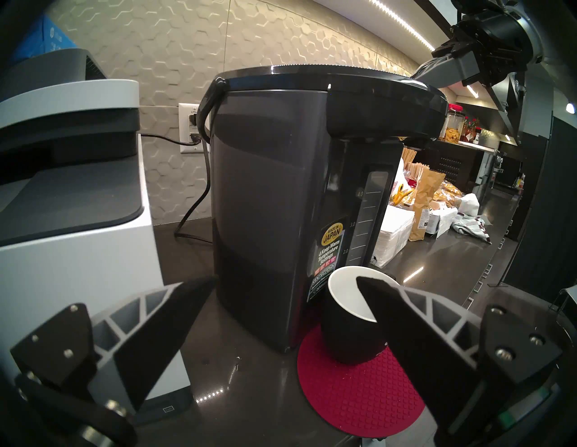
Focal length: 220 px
Where along the depth axis is the surface at (168, 53), counting from the camera? (in m)
0.426

Of the surface at (175, 174) and the surface at (238, 383), which has the smaller depth?
surface at (238, 383)

Estimate the camera's range to the surface at (220, 95). (in m)
0.219

How far is the surface at (394, 46) from me, looking through this camera? (in m)
0.785

